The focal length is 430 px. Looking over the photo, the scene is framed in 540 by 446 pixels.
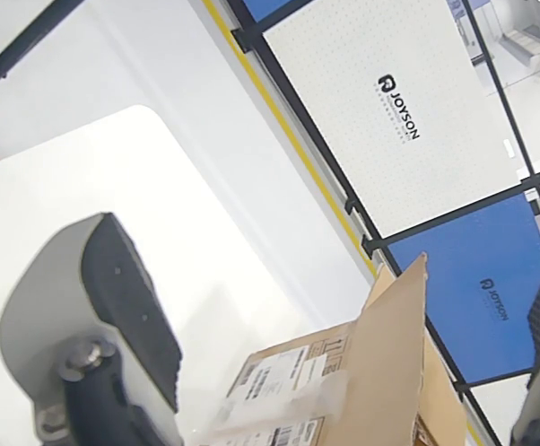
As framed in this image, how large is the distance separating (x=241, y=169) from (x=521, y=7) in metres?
5.748

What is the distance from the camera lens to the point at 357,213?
2.886 m

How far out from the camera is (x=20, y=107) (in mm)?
1231

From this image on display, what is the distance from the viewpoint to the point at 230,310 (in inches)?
22.36

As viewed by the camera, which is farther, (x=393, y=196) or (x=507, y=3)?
(x=507, y=3)

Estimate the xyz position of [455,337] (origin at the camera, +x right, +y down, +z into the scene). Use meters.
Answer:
(1.440, 0.902, 3.175)

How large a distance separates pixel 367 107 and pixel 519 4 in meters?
4.818

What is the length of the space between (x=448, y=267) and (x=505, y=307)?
544 mm

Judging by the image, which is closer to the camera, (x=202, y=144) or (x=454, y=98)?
(x=202, y=144)

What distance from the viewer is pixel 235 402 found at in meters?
0.482

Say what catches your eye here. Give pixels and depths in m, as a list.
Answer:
- white panel (375,48): 2.287 m
- box (396,370): 0.324 m

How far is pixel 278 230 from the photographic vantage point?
210.7cm

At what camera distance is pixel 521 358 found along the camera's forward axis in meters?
3.114

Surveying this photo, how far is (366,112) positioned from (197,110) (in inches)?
41.99

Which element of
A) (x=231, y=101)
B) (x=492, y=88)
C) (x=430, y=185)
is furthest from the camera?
(x=492, y=88)

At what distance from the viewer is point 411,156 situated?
255.9 centimetres

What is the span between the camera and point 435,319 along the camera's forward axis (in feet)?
10.274

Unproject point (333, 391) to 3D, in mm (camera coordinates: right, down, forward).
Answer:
(59, 159, 397)
